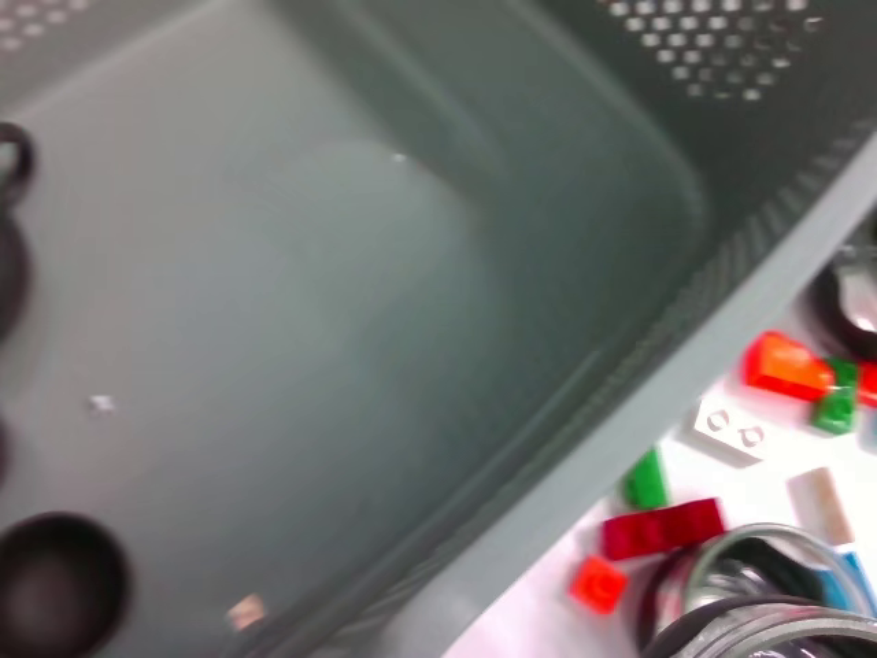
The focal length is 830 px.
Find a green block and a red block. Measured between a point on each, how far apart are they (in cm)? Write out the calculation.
Green block: at (644, 483), depth: about 33.2 cm
Red block: at (598, 586), depth: about 31.6 cm
Gap across the image: about 4.2 cm
Depth gap = 33.2 - 31.6 = 1.6 cm
Straight-line distance = sqrt(gap across the image^2 + depth gap^2) = sqrt(4.2^2 + 1.6^2) = 4.5 cm
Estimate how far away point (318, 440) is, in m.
0.321
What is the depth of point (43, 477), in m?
0.298
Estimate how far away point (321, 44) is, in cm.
38.2
